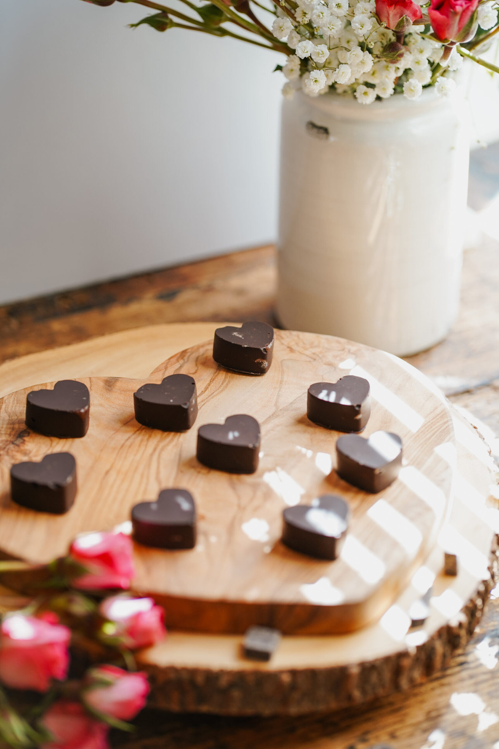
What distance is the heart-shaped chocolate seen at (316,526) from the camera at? Around 47.5 cm.
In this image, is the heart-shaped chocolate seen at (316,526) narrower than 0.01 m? No.
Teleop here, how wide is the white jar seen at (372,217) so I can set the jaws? The white jar seen at (372,217): about 10.6 cm.
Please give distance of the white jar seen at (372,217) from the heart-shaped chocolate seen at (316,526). It comes to 22.3 cm.
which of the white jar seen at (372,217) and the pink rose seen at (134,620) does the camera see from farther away The white jar, it's more distant.
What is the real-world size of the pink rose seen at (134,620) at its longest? Looks like 2.8 cm.
